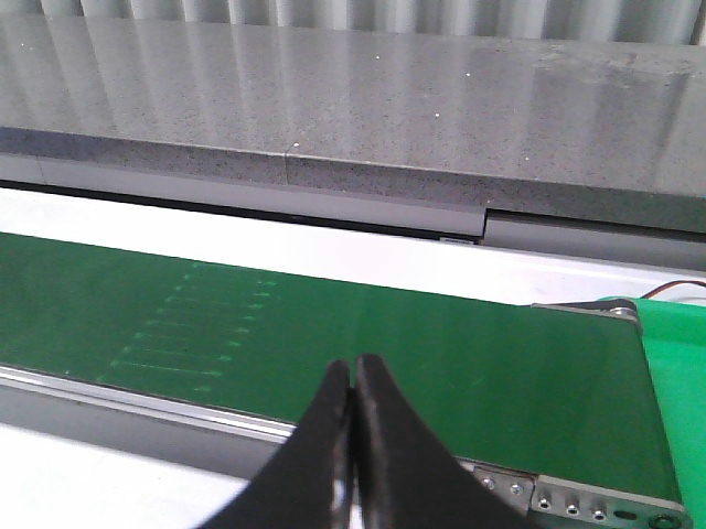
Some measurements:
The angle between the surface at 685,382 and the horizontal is 1 degree.
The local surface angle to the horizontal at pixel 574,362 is 1 degree.
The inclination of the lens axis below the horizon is 36 degrees.
